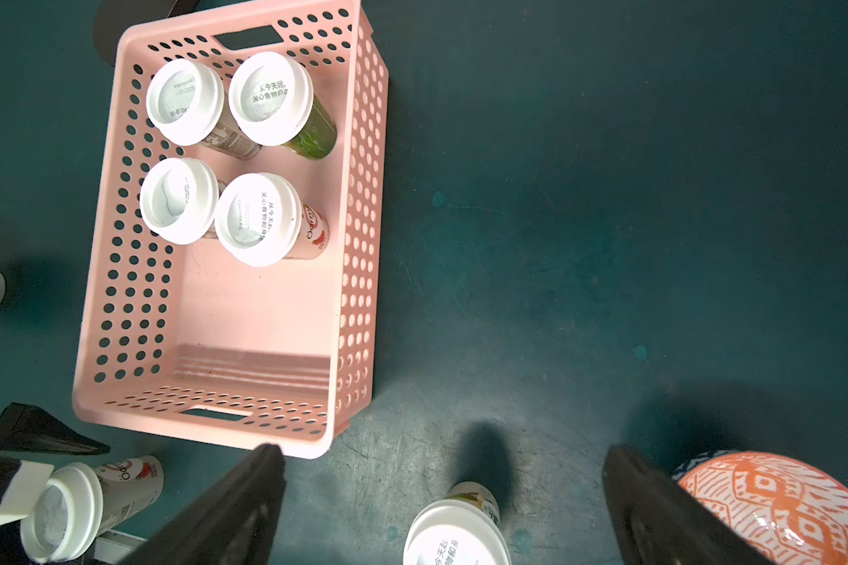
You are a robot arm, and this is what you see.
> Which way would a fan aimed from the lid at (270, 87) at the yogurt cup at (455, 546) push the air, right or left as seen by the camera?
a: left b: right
b
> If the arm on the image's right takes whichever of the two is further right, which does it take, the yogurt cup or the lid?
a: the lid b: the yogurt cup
b
